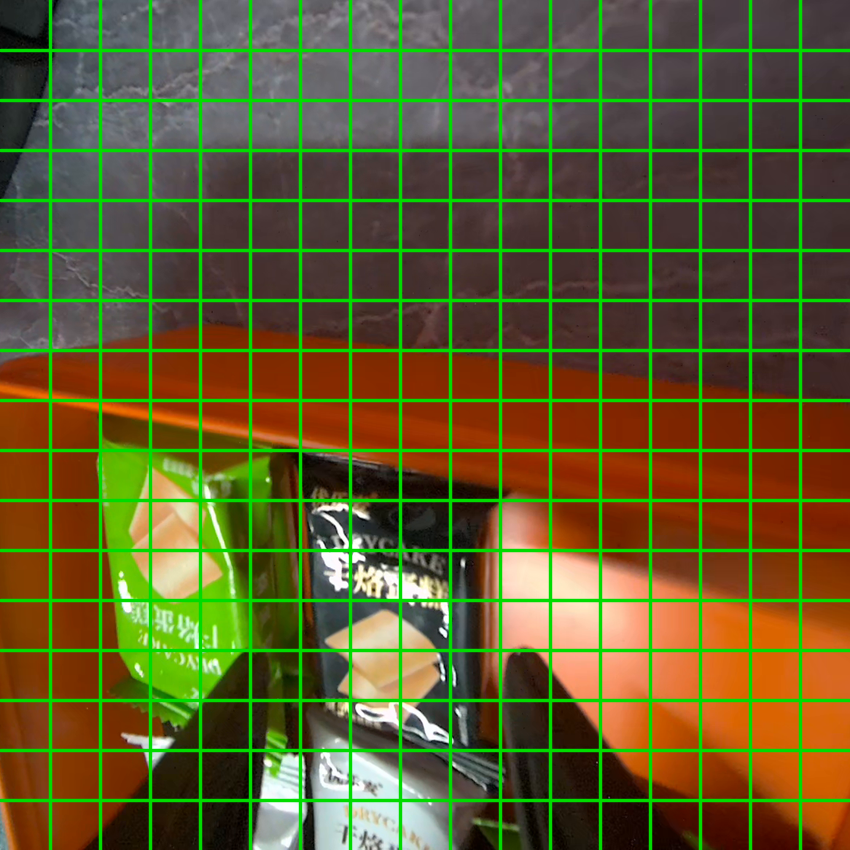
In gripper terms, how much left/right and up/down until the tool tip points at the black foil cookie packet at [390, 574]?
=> 2mm right and 5mm up
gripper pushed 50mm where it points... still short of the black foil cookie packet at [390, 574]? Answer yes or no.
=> no
